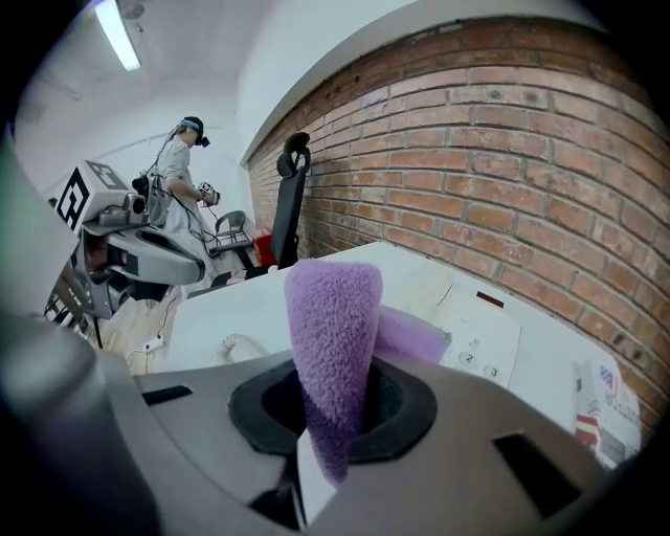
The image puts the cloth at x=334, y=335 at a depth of 2.3 inches.
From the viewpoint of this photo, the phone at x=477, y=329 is 5.2 inches away.
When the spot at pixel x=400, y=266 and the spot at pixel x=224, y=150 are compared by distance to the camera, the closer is the spot at pixel x=400, y=266.
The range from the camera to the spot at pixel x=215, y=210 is 87.8 inches.
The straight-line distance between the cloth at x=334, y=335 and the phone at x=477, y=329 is 7.0 inches.
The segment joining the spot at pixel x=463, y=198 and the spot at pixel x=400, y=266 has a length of 9.2 inches.
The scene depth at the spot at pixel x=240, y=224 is 94.7 inches.
